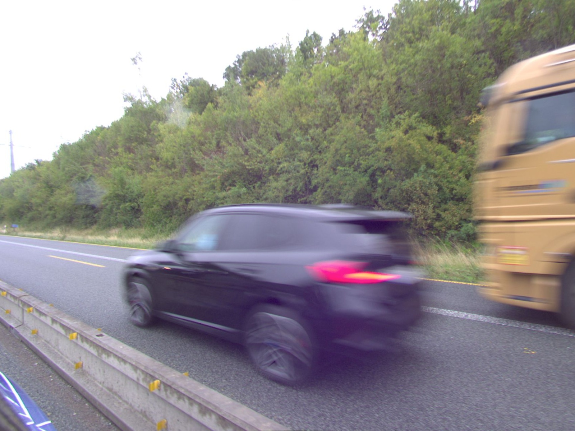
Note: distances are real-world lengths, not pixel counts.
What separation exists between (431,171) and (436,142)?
2084mm

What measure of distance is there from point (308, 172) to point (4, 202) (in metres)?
64.9

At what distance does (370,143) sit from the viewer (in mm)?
14740

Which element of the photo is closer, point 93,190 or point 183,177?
point 183,177

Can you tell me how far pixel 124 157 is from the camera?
1468 inches

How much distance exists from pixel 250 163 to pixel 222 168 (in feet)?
7.32

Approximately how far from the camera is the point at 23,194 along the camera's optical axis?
49980 mm

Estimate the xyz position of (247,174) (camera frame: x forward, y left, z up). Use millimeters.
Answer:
(21480, 2354, 2376)

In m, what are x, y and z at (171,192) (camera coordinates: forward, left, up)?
(23.65, 7.54, 1.48)

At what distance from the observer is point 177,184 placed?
907 inches

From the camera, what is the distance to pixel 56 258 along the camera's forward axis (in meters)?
15.1

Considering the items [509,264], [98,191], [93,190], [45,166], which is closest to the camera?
[509,264]

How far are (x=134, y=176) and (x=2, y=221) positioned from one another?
144 feet

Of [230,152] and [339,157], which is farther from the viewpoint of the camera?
[230,152]

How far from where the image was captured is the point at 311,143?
1798 cm

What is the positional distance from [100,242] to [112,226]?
7.20m

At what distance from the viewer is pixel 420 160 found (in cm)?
1216

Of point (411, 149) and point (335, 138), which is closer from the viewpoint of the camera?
point (411, 149)

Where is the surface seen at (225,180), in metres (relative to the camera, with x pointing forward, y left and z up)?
(21.54, 3.70, 2.06)

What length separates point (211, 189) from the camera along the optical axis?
2052cm

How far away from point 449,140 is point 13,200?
64.0 meters

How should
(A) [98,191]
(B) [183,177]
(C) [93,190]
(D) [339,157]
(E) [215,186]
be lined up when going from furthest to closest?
(C) [93,190]
(A) [98,191]
(B) [183,177]
(E) [215,186]
(D) [339,157]

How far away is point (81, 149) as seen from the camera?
52.1m
